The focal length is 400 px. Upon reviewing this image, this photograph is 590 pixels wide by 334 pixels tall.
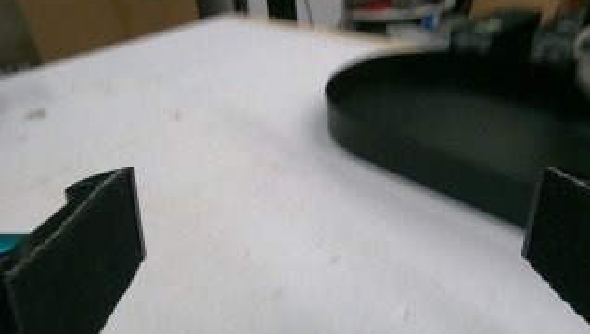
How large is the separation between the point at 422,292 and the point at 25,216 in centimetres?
23.8

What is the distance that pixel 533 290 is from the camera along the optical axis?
0.16 meters

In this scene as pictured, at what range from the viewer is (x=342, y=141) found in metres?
0.27

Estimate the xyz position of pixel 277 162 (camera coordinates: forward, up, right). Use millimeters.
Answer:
(266, 3, -12)

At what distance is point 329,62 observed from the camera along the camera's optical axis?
42.0 centimetres

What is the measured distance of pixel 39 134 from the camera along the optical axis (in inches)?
13.92

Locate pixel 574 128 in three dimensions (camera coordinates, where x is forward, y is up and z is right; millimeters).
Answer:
(285, 27, 196)

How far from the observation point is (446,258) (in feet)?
0.59

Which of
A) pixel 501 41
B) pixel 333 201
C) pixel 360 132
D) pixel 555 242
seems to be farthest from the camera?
pixel 501 41

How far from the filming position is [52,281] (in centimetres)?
6.0

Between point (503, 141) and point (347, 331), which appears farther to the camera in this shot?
point (503, 141)

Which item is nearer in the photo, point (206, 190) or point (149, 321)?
point (149, 321)

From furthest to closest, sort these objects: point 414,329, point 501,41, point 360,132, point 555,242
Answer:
point 501,41, point 360,132, point 414,329, point 555,242

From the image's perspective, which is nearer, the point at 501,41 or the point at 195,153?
the point at 195,153

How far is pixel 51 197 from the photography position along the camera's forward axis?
264 millimetres

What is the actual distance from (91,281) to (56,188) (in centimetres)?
24.1

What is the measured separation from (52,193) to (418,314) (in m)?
0.24

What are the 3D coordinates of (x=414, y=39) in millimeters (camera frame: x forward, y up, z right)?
(2453, 772, 726)

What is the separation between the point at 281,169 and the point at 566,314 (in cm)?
16.3

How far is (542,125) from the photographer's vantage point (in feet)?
0.96

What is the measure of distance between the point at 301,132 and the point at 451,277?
157 mm

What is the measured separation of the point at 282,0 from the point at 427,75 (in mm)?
1152

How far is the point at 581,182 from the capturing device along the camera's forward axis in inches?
3.12
